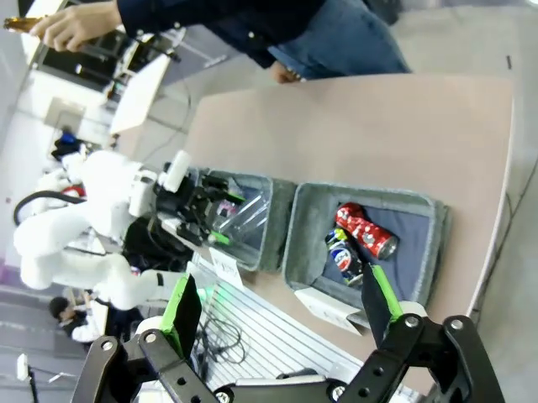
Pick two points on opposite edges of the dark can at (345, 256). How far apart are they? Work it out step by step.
Actual size ≈ 4.4 cm
Endpoints: (335, 262), (356, 251)
Size in pixels = √((356 - 335)² + (262 - 251)²) = 24 px
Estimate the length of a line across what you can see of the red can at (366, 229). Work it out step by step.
Actual size ≈ 4.2 cm
Endpoints: (357, 240), (372, 223)
Size in pixels = √((372 - 357)² + (240 - 223)²) = 23 px
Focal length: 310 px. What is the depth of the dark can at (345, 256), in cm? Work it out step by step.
Depth = focal length × actual size / size in pixels = 310 × 4.4 / 24 = 56.8 cm
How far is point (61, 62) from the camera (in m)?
4.497
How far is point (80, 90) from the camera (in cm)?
484.7
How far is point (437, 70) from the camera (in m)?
1.383
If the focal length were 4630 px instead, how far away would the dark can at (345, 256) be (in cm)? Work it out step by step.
Depth = focal length × actual size / size in pixels = 4630 × 4.4 / 24 = 848.8 cm
